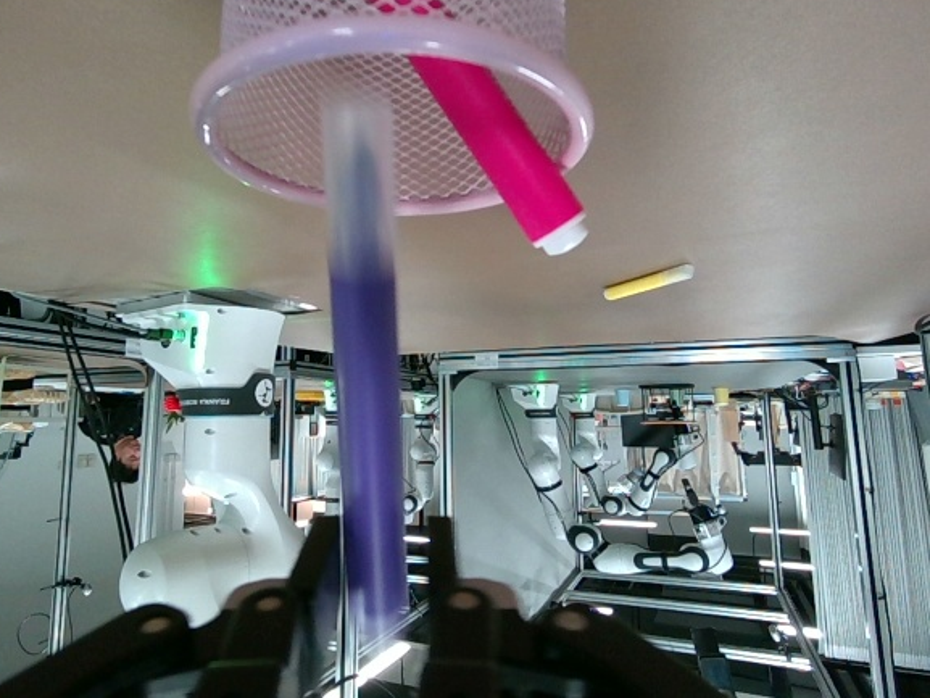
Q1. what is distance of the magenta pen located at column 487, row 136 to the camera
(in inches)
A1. Looks like 6.1 in.

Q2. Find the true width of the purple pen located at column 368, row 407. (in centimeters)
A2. Best guess: 1.4 cm.

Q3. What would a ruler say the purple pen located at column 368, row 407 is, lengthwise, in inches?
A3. Approximately 4.8 in.

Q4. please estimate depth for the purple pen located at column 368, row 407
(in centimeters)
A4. The purple pen located at column 368, row 407 sits about 13.9 cm away.

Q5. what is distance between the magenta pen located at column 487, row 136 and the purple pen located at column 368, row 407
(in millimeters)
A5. 73 mm

